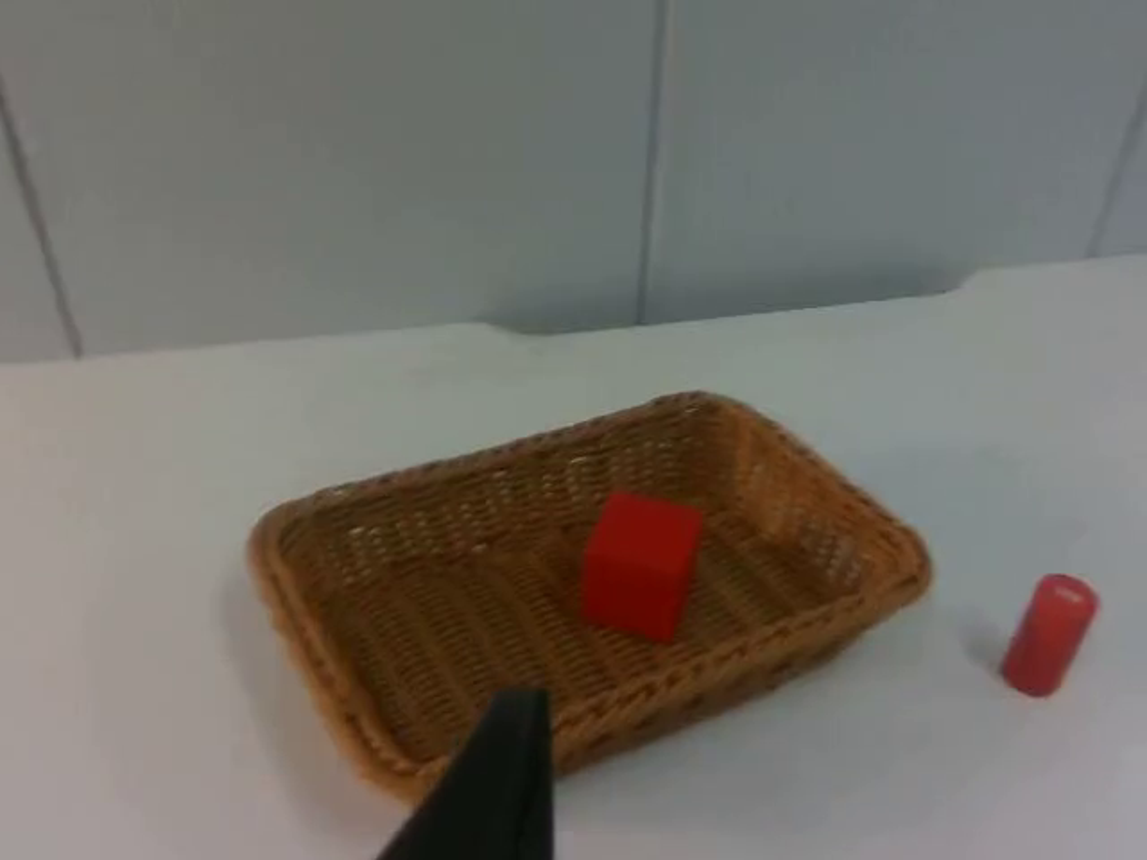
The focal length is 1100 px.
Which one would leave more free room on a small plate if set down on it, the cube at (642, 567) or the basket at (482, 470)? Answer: the cube
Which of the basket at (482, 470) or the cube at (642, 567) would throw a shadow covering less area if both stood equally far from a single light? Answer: the cube
